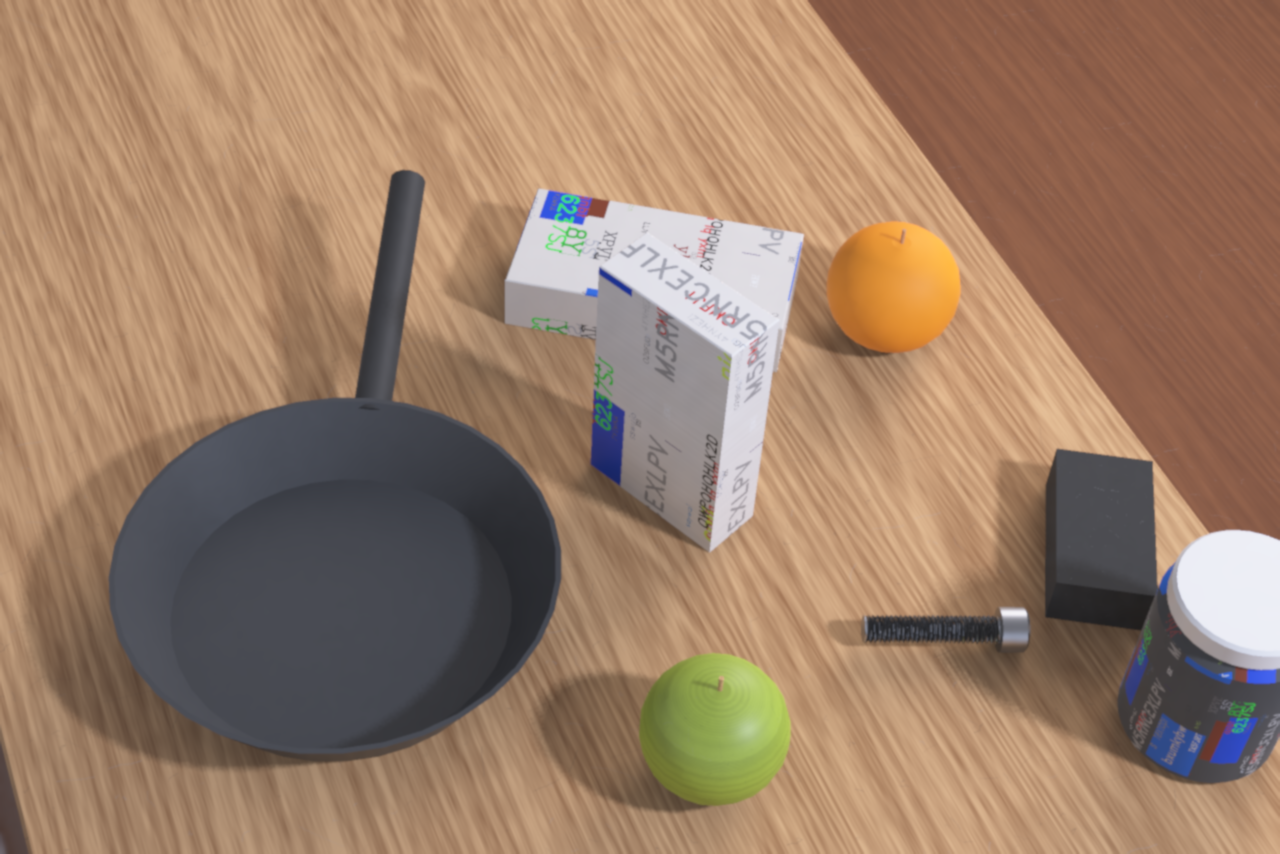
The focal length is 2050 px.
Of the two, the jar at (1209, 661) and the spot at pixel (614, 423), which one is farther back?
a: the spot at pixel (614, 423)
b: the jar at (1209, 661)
a
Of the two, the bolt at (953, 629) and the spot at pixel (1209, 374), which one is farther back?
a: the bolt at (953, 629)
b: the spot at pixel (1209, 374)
b
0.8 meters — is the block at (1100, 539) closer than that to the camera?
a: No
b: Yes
a
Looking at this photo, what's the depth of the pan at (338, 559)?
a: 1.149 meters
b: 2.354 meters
a
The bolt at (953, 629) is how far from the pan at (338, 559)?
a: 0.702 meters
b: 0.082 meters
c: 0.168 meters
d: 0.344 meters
d
